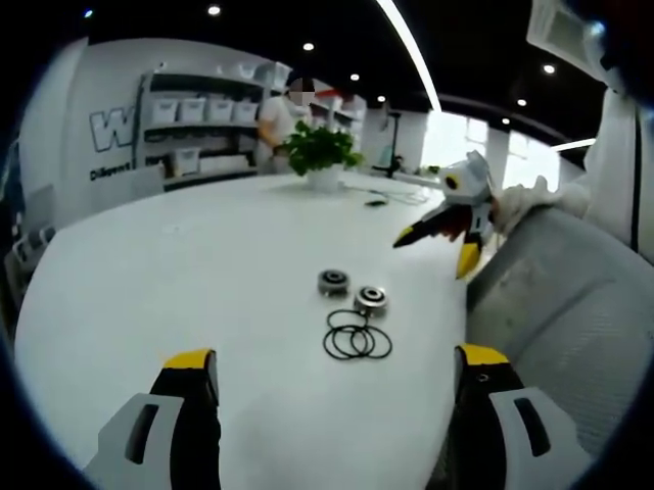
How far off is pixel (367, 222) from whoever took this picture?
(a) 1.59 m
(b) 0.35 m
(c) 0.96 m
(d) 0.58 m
(d) 0.58 m
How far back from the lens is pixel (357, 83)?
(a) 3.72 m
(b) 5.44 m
(a) 3.72 m
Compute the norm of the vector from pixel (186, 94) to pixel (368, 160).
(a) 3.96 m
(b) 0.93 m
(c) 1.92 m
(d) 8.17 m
(a) 3.96 m
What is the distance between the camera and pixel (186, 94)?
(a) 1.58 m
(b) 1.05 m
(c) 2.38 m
(a) 1.58 m
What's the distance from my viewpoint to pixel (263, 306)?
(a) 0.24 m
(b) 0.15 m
(a) 0.24 m
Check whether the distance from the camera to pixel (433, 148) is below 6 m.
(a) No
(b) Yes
(b) Yes
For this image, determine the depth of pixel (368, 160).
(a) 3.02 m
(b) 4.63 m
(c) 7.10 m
(b) 4.63 m
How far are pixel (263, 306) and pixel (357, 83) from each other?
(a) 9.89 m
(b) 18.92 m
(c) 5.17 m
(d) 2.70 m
(c) 5.17 m
